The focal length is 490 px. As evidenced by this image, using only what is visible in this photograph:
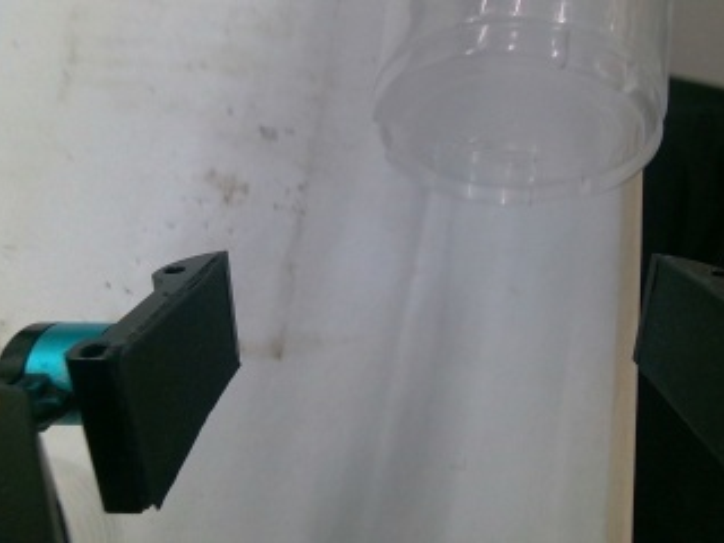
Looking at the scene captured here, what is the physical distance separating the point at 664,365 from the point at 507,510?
0.401 ft

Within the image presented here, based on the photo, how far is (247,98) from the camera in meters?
0.230

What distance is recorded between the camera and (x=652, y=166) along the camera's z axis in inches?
13.53

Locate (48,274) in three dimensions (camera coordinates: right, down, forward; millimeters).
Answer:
(-132, 1, 215)

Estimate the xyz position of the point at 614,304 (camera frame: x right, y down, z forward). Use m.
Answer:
(0.109, 0.014, 0.205)

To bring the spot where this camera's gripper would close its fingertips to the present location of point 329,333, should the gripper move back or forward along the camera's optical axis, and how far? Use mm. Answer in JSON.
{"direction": "forward", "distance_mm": 93}

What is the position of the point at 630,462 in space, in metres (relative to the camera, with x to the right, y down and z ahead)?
(0.109, 0.077, 0.191)

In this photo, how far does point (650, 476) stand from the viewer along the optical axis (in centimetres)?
31.1

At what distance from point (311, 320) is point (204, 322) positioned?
0.371 ft

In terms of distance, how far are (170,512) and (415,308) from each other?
0.408 feet

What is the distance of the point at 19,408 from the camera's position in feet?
0.215

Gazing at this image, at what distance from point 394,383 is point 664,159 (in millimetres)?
282

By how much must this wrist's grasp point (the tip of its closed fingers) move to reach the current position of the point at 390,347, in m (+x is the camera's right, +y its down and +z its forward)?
(-0.005, 0.024, 0.091)

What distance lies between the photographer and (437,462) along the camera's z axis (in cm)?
19.4

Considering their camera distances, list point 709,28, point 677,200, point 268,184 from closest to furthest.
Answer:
point 268,184
point 677,200
point 709,28

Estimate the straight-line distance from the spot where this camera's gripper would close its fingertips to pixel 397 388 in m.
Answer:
0.096

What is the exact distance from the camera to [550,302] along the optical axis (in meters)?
0.206

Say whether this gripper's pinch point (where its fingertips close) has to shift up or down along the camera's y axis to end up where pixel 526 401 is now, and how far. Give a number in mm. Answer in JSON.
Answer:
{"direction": "down", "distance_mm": 46}

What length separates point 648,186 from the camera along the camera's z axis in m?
0.341

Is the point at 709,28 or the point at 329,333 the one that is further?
the point at 709,28

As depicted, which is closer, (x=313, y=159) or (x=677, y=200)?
(x=313, y=159)

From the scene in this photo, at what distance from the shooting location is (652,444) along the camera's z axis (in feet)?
1.033

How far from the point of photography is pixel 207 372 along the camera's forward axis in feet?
0.311

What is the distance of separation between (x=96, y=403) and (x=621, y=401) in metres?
0.195

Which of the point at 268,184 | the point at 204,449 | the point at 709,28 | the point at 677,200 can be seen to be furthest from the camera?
the point at 709,28

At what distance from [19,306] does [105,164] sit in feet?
0.230

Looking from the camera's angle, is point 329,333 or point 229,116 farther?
point 229,116
